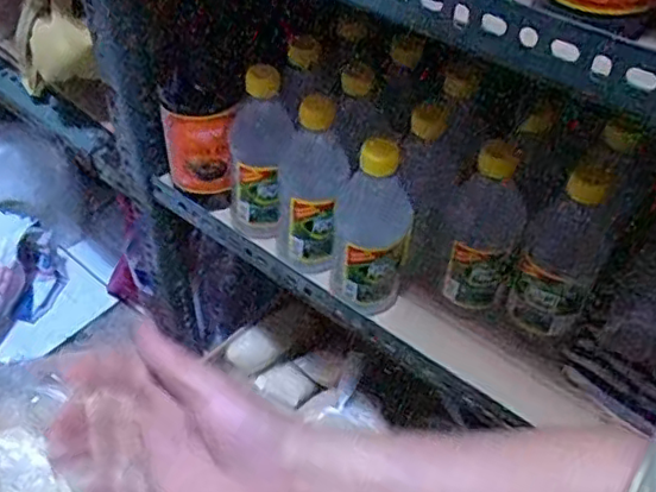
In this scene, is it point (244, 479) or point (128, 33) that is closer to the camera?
point (244, 479)

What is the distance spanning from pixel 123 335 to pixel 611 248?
0.771 m

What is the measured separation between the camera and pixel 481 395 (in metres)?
0.562

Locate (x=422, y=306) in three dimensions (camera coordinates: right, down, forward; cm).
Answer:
(8.6, 5.5, 63.5)

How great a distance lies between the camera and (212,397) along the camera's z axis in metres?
0.362

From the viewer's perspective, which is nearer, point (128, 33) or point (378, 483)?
point (378, 483)

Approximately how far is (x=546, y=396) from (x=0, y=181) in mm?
874

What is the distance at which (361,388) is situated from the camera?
77.8 centimetres

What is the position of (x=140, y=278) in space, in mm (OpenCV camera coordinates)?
(-249, 44, 909)

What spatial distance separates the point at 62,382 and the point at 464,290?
0.475 metres

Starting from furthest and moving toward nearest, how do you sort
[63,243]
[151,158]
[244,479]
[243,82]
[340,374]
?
[63,243] → [340,374] → [151,158] → [243,82] → [244,479]

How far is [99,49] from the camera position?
631 millimetres

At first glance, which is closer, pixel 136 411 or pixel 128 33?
pixel 136 411

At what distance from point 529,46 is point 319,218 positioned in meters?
0.289

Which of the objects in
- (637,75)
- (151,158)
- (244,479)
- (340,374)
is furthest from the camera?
(340,374)

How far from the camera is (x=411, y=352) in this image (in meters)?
0.593

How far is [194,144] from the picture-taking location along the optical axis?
648mm

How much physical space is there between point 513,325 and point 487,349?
3.1cm

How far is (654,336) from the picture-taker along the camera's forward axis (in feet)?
1.722

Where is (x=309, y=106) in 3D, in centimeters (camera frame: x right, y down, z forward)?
(-1.5, -11.3, 55.8)

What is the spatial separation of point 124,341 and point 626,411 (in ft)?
2.405

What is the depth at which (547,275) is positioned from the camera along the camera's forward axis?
0.559 metres

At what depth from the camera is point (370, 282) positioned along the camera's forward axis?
60.7 centimetres
